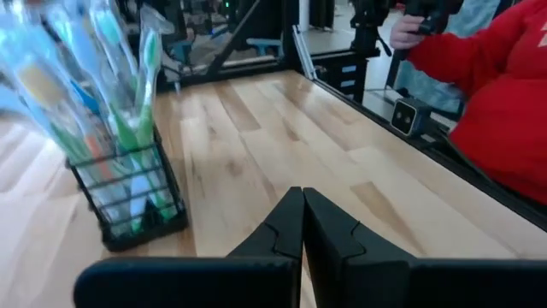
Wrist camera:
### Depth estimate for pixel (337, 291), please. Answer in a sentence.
Relative to the camera, pixel (337, 291) sits at a depth of 6.4 cm.

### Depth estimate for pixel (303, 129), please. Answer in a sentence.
Relative to the camera, pixel (303, 129) sits at a depth of 43.0 cm.

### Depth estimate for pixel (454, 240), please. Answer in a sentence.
Relative to the camera, pixel (454, 240) sits at a depth of 24.7 cm.

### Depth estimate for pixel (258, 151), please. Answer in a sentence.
Relative to the camera, pixel (258, 151) sits at a depth of 38.7 cm.

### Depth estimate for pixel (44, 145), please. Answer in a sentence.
Relative to the camera, pixel (44, 145) sits at a depth of 43.1 cm.

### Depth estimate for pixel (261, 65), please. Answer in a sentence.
Relative to the camera, pixel (261, 65) sits at a depth of 68.9 cm.

